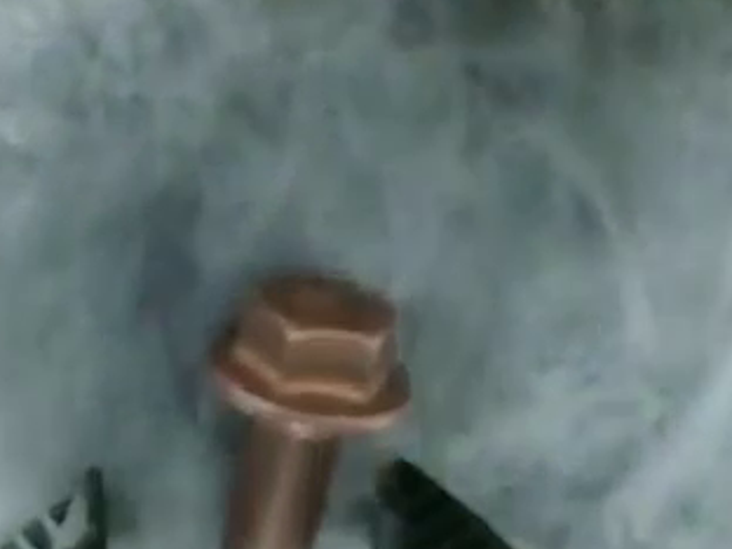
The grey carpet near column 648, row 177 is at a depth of 10.9 cm.
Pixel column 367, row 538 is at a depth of 11.9 cm.
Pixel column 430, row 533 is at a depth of 10.9 cm.
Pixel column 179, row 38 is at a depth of 10.1 cm.
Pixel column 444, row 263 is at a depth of 11.0 cm.
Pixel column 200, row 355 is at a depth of 11.0 cm.
